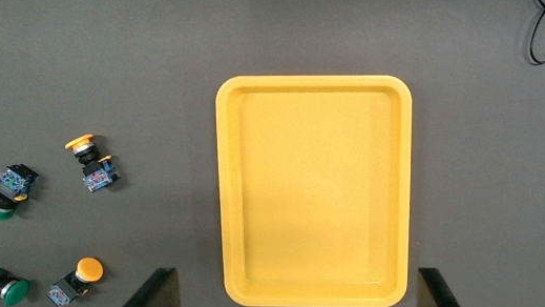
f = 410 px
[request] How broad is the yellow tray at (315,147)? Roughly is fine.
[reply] About 27 centimeters across.
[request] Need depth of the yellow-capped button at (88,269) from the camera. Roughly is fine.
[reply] The depth is 60 centimeters.
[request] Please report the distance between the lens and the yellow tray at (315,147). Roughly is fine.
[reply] About 59 centimeters.
